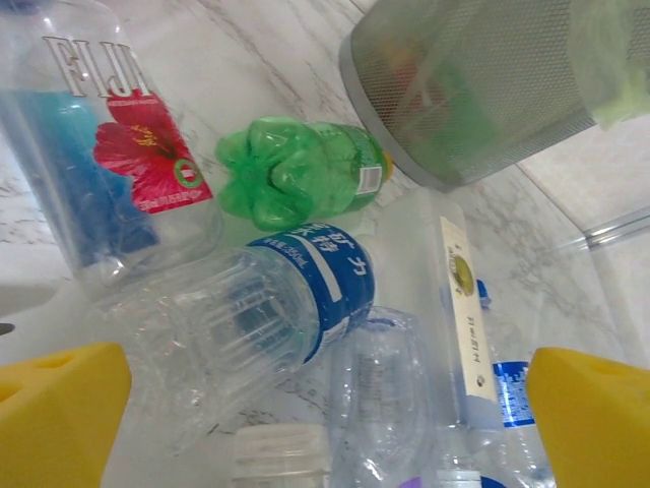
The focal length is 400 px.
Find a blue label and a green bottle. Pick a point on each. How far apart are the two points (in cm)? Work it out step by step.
Blue label: pixel (330, 259), depth ~ 18.4 cm
Green bottle: pixel (299, 172), depth ~ 20.0 cm
Gap across the image ~ 4.6 cm
Depth gap = 20.0 - 18.4 = 1.6 cm
Total distance = sqrt(gap across the image**2 + depth gap**2) = sqrt(4.6**2 + 1.6**2) = 4.9 cm
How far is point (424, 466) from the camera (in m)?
0.207
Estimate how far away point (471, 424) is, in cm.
22.0
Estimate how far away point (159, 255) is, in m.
0.150
